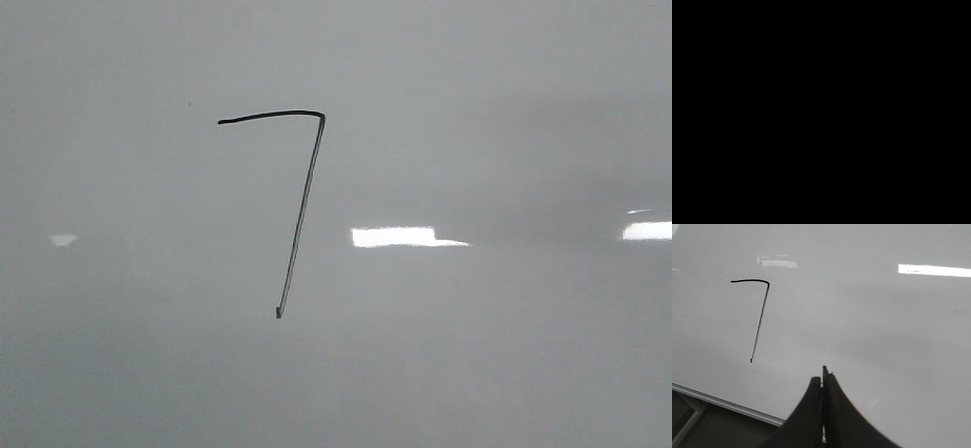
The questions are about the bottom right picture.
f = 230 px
### I'm checking: the surface at (828, 363) further than 600 mm from the camera?
no

### I'd like to know the distance between the surface at (782, 291) and the whiteboard at (882, 327).
184 mm

### What's the distance between the surface at (854, 316) and the surface at (828, 363)?
91 mm

### whether the whiteboard at (882, 327) is farther from the viewer than the surface at (843, 405)
yes

### depth from camera for the surface at (887, 299)
334 mm

